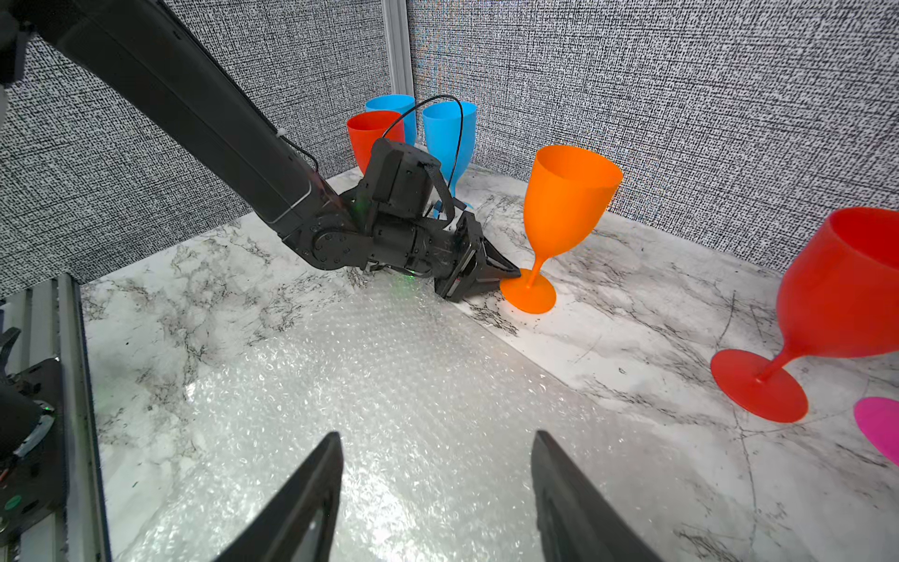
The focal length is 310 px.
Give me the depth of the orange goblet at (572, 213).
1. 0.164 m
2. 0.286 m
=> 2. 0.286 m
Give me the depth of the bubble wrap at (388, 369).
1. 0.073 m
2. 0.125 m
3. 0.363 m
4. 0.213 m
=> 3. 0.363 m
What left-right and up-down translation of the end effector aligns it with the orange goblet at (572, 213), leaving depth alone?
1. 0.121 m to the left / 0.005 m up
2. 0.121 m to the right / 0.005 m up
=> 2. 0.121 m to the right / 0.005 m up
How far must the arm move sideways so the gripper is aligned with the bubble wrap?
1. 0.059 m to the left
2. 0.059 m to the right
=> 1. 0.059 m to the left
